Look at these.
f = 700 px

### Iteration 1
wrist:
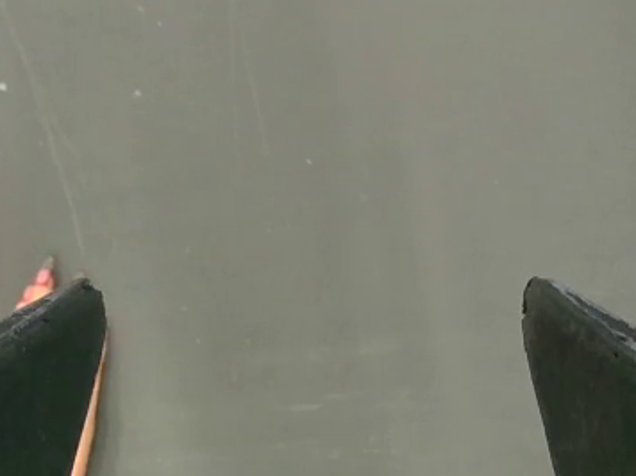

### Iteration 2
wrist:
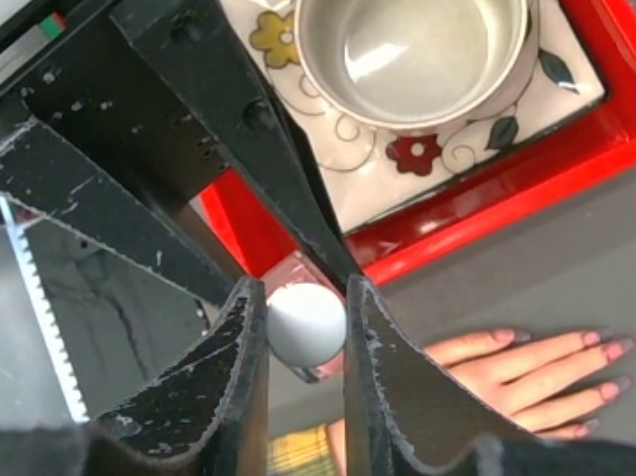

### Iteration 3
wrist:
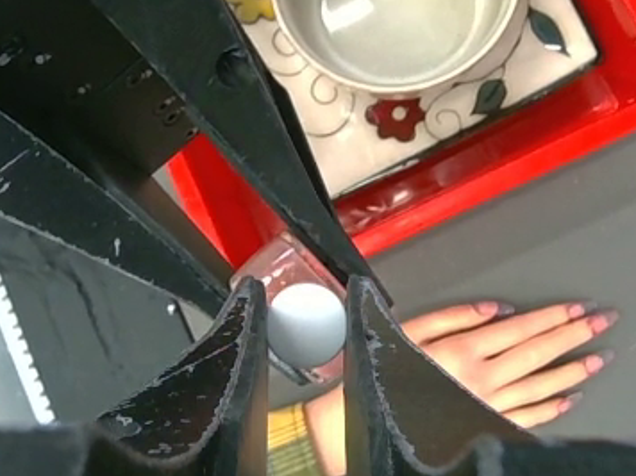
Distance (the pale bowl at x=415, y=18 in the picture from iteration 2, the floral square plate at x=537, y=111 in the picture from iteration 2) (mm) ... 106
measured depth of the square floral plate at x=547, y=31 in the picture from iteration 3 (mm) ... 430
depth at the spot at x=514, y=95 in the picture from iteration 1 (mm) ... 437
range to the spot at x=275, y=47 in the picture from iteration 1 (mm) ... 479
